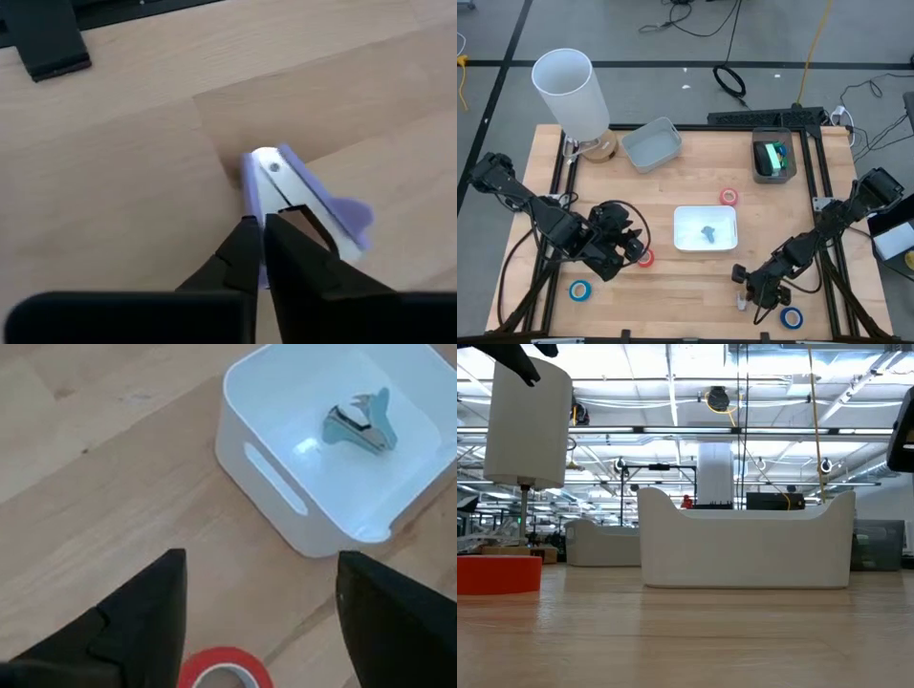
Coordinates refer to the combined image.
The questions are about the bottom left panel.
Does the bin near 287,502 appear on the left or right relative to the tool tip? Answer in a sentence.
It's right for the bin near 287,502.
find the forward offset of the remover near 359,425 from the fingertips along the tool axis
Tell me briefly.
258 mm along the approach axis.
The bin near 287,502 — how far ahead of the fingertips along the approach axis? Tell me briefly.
Something like 173 mm.
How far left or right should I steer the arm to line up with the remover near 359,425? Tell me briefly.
Something like 101 mm right.
